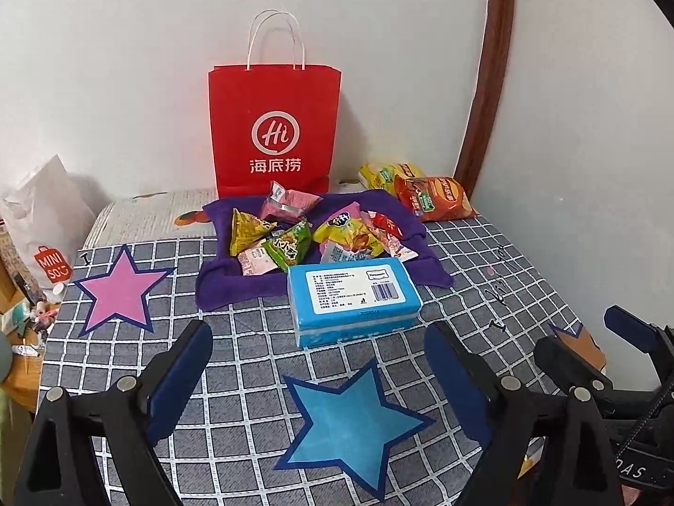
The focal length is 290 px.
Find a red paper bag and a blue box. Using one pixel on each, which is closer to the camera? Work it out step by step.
Red paper bag: pixel (272, 117), depth ≈ 45.5 cm
Blue box: pixel (340, 300), depth ≈ 32.8 cm
Comparison: 32.8 < 45.5
Answer: blue box
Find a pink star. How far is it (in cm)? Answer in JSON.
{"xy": [119, 292], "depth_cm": 35.9}
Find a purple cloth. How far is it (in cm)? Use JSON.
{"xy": [220, 282], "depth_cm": 36.3}
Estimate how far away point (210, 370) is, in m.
0.296
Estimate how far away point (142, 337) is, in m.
0.310
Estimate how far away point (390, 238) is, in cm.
47.4
